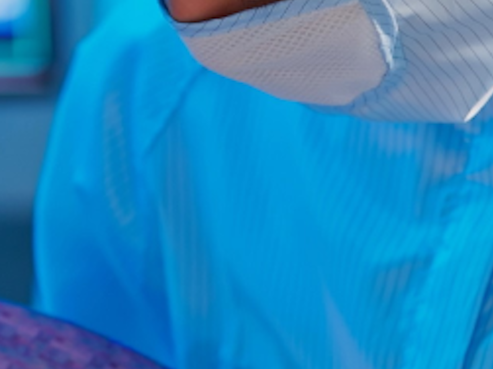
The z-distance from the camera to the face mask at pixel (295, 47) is 112.9 cm.
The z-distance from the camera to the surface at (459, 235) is 121.0 cm.
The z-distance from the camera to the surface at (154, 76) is 138.7 cm.
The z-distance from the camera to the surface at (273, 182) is 131.6 cm.
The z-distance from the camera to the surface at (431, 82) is 113.9 cm.
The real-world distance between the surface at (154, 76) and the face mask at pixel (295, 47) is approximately 26.5 cm.
